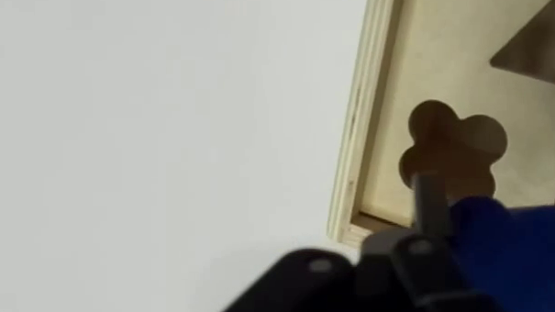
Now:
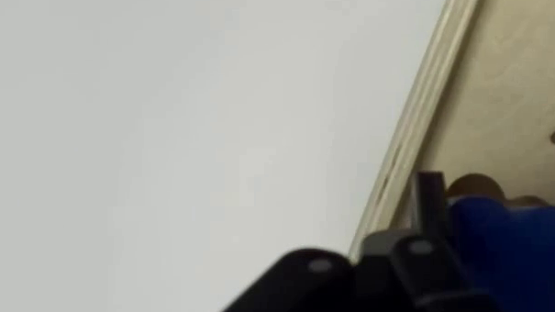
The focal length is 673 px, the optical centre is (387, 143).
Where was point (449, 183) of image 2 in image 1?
[408, 110]
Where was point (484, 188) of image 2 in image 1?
[438, 113]
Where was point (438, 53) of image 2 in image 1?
[378, 3]
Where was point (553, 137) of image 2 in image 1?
[492, 61]
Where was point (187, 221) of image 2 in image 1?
[229, 128]
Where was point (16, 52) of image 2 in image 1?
out of view
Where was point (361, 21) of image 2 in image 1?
out of view
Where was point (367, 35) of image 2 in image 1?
out of view
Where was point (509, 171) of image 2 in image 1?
[458, 95]
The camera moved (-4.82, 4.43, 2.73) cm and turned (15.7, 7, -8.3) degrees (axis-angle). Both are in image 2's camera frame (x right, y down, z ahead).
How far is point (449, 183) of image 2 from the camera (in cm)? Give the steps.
Match in image 1: (408, 110)
Lens distortion: small
Corrected for the turn = (408, 110) rotated by (-15.7, -7, 8.3) degrees = (316, 294)
Shift in x = 316 - 449 = -133 px
Pixels from centre = 316 - 387 = -71 px
Depth = (focal length · move right - pixels from centre · move ahead) / shift = (673 · (-4.82) - (-71) · 2.73) / (-133) = (-3243.86 - (-193.83)) / (-133) = -3050.03 / (-133) = 22.9 cm
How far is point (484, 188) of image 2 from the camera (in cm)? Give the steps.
Match in image 1: (438, 113)
Lens distortion: small
Corrected for the turn = (438, 113) rotated by (-15.7, -7, 8.3) degrees = (346, 302)
Shift in x = 346 - 484 = -138 px
Pixels from centre = 346 - 387 = -41 px
Depth = (focal length · move right - pixels from centre · move ahead) / shift = (673 · (-4.82) - (-41) · 2.73) / (-138) = (-3243.86 - (-111.93)) / (-138) = -3131.93 / (-138) = 22.7 cm
